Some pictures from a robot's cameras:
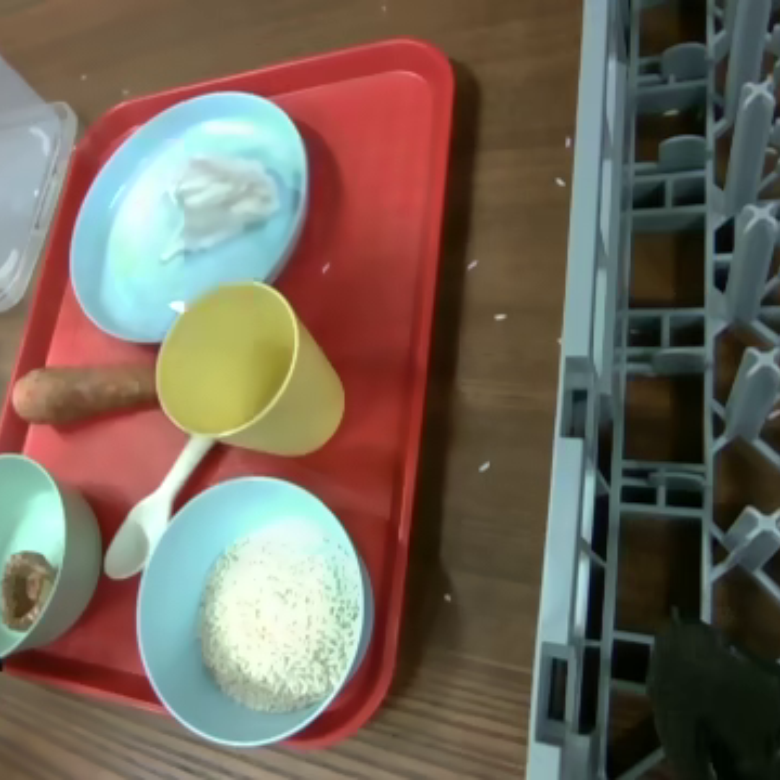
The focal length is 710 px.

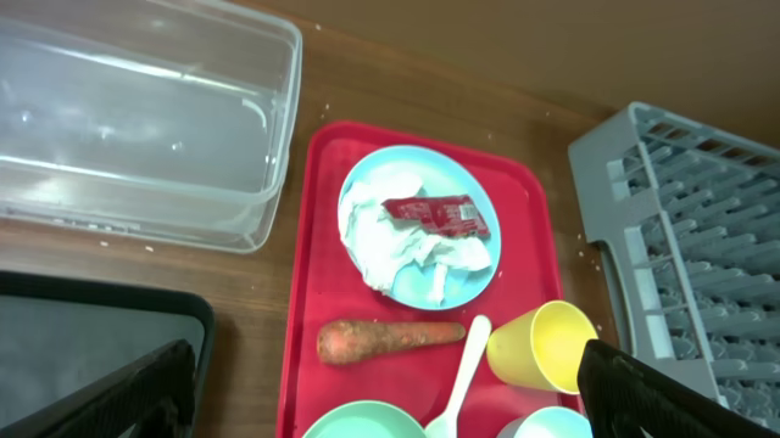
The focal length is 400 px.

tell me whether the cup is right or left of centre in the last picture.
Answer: right
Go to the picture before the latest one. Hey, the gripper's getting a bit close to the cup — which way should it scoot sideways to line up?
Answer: left
